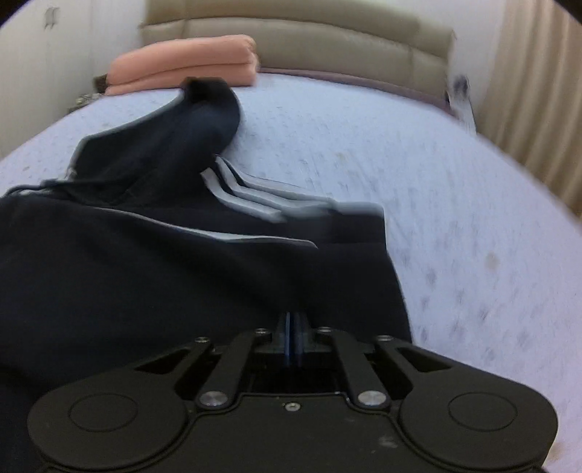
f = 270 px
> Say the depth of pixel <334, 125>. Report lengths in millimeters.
About 566 millimeters from the camera.
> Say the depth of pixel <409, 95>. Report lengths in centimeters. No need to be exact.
I'd estimate 134 centimeters.
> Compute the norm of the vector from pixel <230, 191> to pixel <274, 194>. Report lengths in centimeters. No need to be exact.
approx 5 centimeters
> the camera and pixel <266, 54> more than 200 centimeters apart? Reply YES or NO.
NO
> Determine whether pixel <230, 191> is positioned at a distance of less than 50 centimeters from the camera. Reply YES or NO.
YES
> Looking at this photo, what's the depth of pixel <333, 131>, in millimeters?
It's roughly 523 millimeters from the lens.
